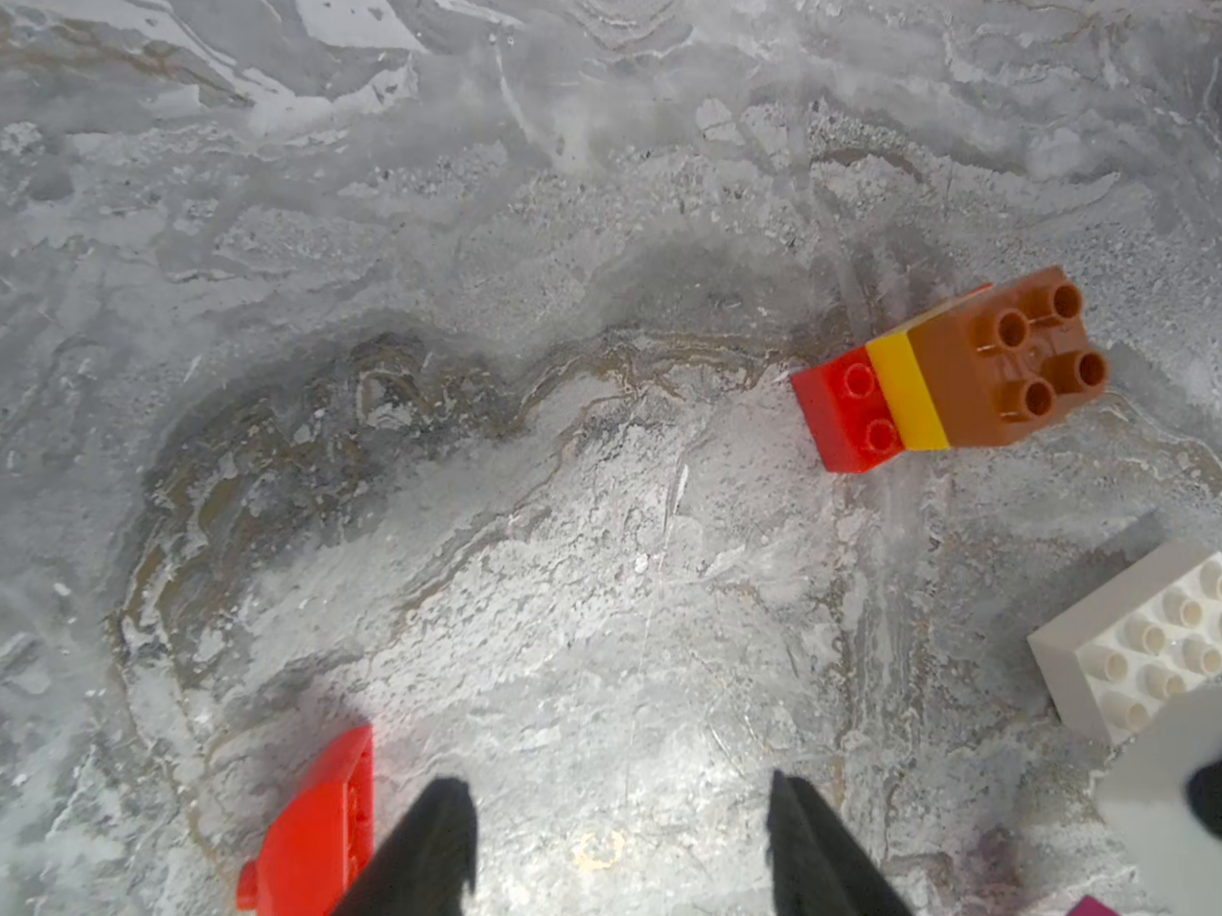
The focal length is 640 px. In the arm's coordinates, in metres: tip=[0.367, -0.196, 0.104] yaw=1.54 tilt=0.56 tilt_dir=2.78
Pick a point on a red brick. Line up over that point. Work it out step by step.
Red brick: pixel (310, 854)
Going straight down, the gripper lands at: (559, 660)
Gap right in the picture ≈ -0.058 m
Gap up in the picture ≈ -0.029 m
Picture right, in the arm's axes = (cos(yaw), sin(yaw)) = (cos(1.54), sin(1.54)) = (0.031, 1.000)
Picture up, in the arm's axes = (-sin(yaw), cos(yaw)) = (-1.000, 0.031)
Move = gap right · picture right + gap up · picture up = -0.058 · (0.031, 1.000) + (-0.029) · (-1.000, 0.031) = (0.027, -0.059) m
New position = tip + move = (0.367, -0.196) + (0.027, -0.059) = (0.394, -0.255) m
Distance to move = √(0.027² + (-0.059)²) = 0.065 m
Lined up before moving (within 0.02 m)? 0.065 ≥ 0.02, so no
